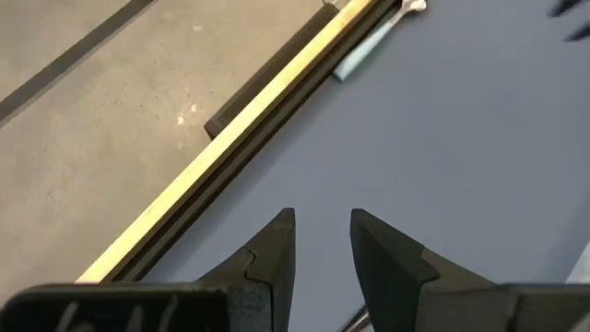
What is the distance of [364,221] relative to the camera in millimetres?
92

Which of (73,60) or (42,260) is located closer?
(42,260)

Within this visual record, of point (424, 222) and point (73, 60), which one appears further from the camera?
point (73, 60)

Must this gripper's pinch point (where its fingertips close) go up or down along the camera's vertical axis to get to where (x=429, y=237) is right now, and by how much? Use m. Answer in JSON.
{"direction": "down", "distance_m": 0.045}

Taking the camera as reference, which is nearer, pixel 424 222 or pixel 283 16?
pixel 424 222

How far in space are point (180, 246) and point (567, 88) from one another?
1.416ft

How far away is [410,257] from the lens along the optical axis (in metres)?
0.069

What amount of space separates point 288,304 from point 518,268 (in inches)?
11.19

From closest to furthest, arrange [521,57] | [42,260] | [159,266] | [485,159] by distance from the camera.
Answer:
[159,266], [485,159], [521,57], [42,260]

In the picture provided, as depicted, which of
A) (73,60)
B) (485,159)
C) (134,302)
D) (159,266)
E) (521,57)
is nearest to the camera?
(134,302)

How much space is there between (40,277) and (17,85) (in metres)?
0.834

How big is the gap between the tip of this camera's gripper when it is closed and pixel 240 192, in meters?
0.191

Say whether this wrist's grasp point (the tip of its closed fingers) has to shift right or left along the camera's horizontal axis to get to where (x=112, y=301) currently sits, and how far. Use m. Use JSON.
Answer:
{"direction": "left", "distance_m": 0.032}

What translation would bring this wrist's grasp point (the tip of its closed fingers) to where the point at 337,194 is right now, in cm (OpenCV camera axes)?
(2.9, 0.5, 17.9)

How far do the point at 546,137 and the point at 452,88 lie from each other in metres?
0.106

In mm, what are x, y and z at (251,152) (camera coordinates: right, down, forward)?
(-45, -16, 288)

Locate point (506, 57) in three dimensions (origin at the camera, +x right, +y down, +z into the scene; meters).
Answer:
(0.232, -0.124, 0.327)

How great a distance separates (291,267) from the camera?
86mm

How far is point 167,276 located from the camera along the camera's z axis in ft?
0.883

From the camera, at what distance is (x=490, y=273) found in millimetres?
271

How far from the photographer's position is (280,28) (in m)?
1.350

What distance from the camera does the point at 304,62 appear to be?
1.006 feet

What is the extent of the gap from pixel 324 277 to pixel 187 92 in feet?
3.930

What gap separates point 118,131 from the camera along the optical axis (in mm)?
1235

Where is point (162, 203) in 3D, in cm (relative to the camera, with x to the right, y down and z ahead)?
(-12.3, 3.1, 27.1)

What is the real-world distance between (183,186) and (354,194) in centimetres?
16.0

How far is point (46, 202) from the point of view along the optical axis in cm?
116.5
